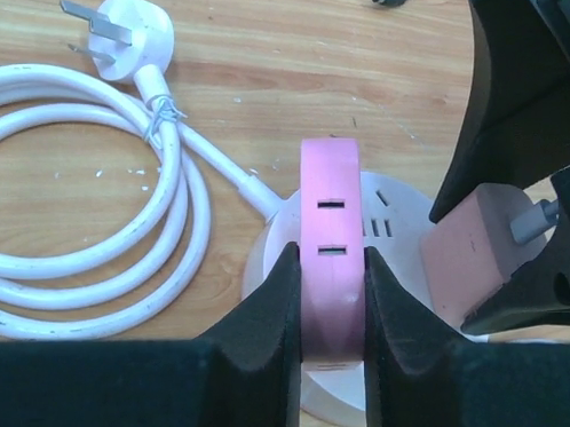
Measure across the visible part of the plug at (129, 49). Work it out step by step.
Physical span ≈ 3.8 cm
Endpoints: (85, 54), (173, 45)
Span in pixels = √((173 - 85)² + (54 - 45)²) = 88 px
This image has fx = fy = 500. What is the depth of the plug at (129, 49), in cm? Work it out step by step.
Distance from the camera = focal length × physical span / span in pixels = 500 × 3.8 / 88 = 21.6 cm
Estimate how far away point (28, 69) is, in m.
0.188
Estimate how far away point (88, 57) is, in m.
0.219
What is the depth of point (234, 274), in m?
0.200
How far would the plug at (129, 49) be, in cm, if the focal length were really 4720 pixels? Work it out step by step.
Distance from the camera = focal length × physical span / span in pixels = 4720 × 3.8 / 88 = 203.8 cm
